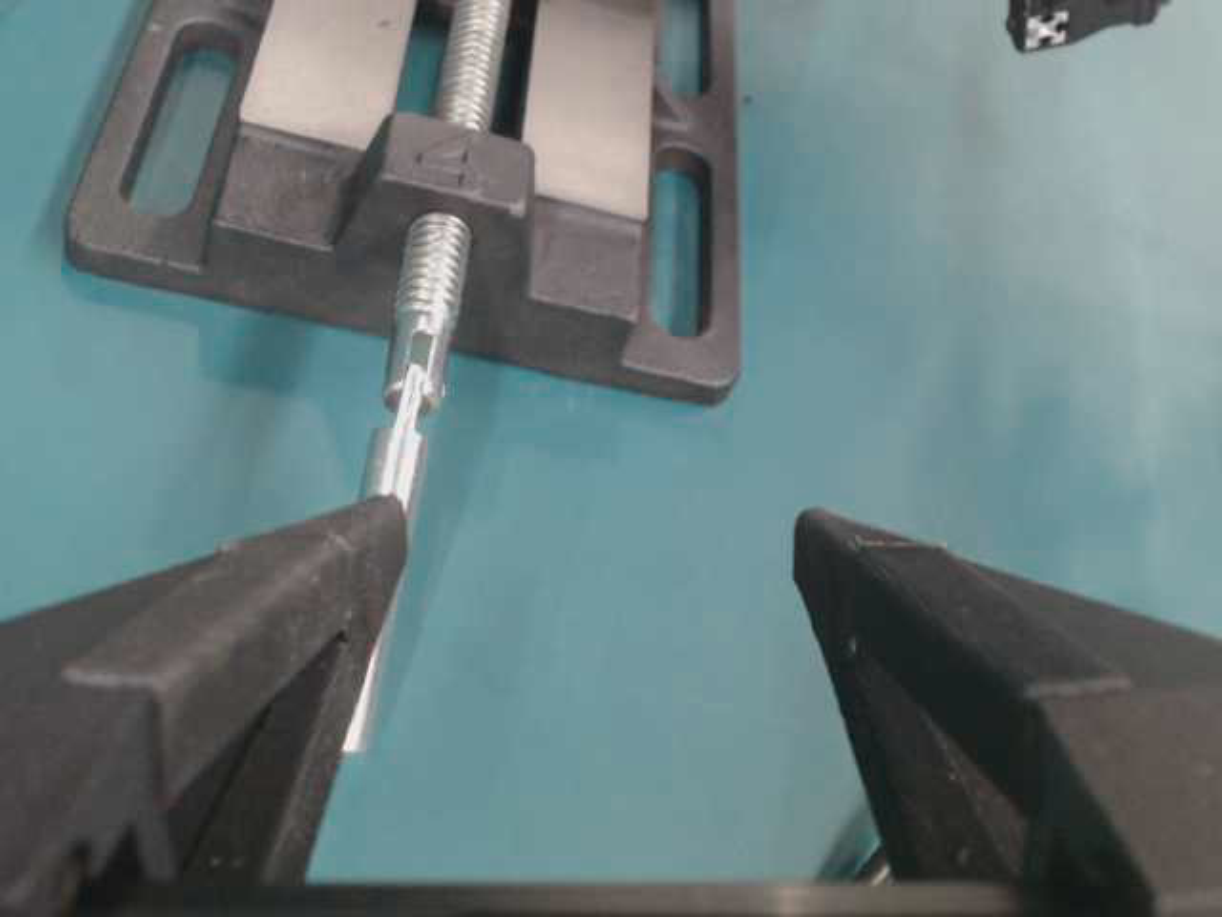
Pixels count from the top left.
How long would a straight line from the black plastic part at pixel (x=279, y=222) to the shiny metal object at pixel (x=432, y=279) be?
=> 0.043m
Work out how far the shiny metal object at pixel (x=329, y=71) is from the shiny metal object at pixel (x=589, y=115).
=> 0.065m
